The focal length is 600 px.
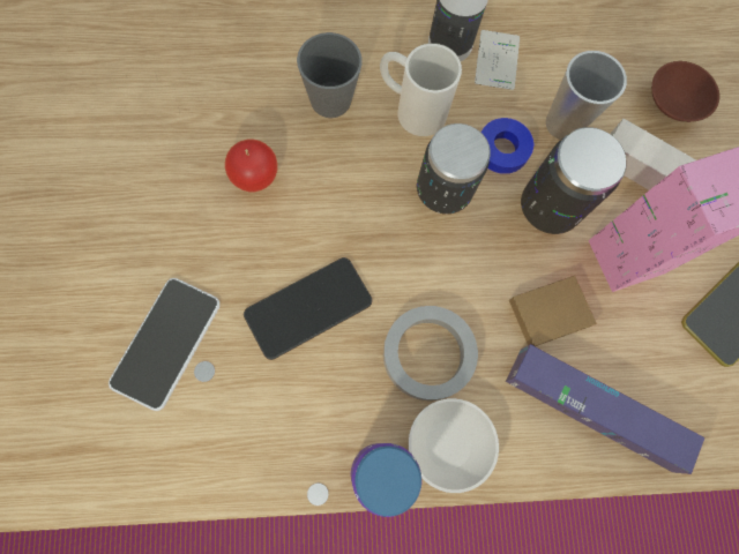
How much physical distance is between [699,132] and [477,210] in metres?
0.326

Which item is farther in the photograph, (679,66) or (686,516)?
(686,516)

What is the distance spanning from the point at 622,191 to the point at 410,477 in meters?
0.472

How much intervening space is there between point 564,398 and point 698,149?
39.8 centimetres

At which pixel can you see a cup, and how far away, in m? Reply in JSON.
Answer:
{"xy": [329, 69], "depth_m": 0.771}

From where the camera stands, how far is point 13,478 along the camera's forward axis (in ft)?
2.131

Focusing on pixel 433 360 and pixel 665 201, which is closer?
pixel 665 201

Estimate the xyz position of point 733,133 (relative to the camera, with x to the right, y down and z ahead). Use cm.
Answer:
(48.7, -19.2, 80.2)

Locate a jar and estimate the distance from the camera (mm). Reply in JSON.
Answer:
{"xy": [573, 180], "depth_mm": 626}

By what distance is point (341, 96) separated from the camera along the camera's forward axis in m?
0.724

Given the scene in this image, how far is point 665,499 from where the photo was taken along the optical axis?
1.566 meters

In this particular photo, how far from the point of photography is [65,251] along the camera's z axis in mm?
719

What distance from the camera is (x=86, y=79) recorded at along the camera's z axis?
2.565 ft

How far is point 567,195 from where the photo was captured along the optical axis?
2.119ft

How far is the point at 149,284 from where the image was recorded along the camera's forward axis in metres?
0.713

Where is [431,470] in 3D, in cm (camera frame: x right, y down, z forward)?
(6.8, 21.3, 66.0)

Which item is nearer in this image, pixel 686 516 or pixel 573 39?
pixel 573 39

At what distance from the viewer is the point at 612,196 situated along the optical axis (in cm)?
77.0

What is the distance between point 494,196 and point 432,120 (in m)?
0.124
